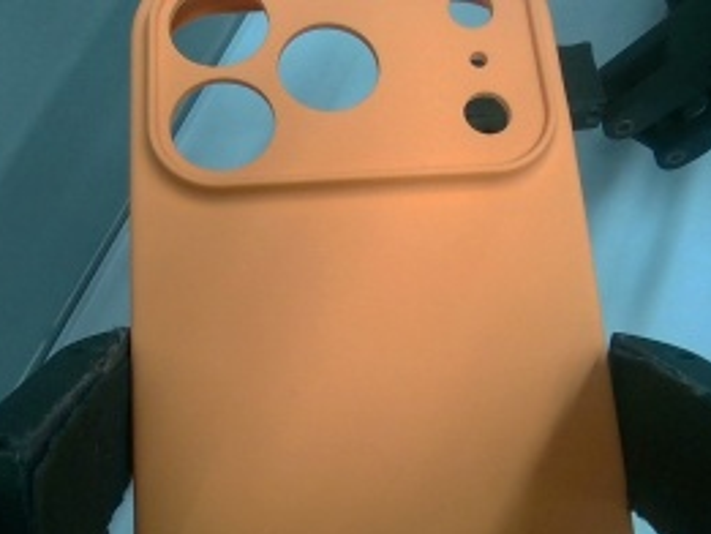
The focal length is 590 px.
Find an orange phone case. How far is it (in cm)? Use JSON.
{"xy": [380, 464], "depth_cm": 8.5}
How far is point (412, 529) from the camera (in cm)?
8.4
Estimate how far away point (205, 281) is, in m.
0.090
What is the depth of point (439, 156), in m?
0.093
